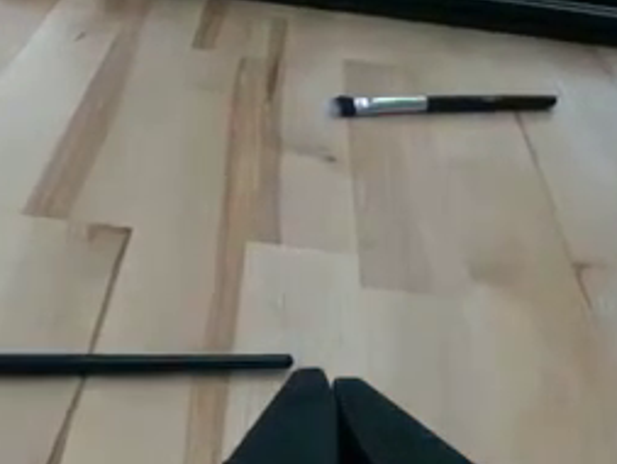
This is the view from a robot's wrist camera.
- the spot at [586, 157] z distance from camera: 16.0 in
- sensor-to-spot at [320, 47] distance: 18.7 in
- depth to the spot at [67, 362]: 9.1 in
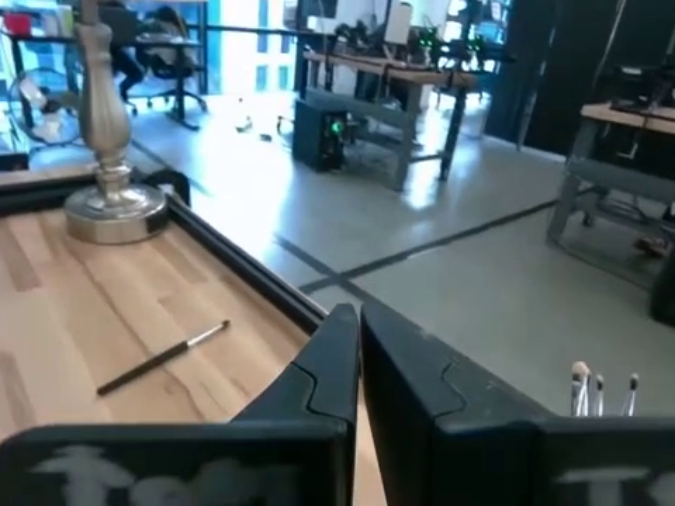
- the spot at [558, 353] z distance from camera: 72.9 in
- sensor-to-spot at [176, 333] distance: 16.6 in
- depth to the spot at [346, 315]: 3.9 in
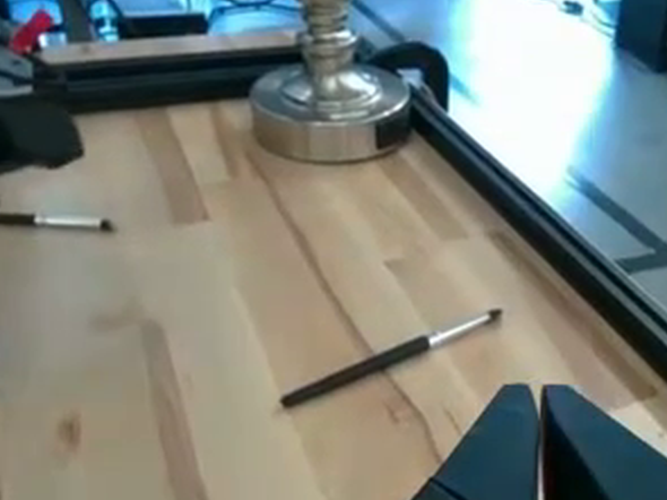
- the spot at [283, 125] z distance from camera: 22.6 in
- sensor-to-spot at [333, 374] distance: 14.5 in
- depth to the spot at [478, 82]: 120.7 in
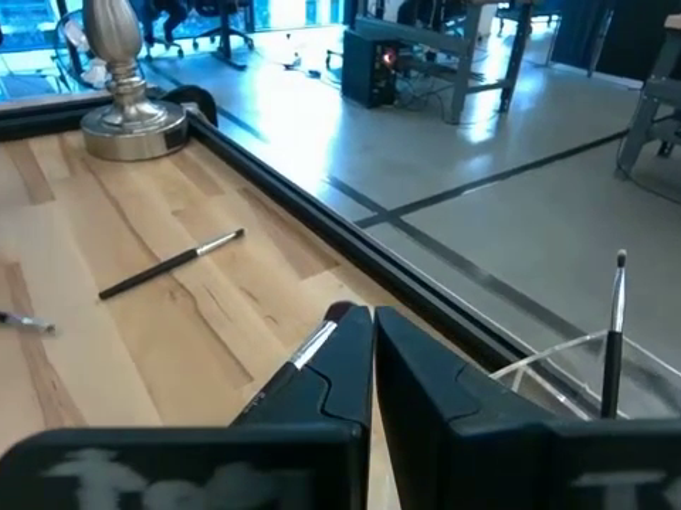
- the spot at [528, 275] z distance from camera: 70.8 in
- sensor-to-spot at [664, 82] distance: 91.2 in
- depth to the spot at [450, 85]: 138.6 in
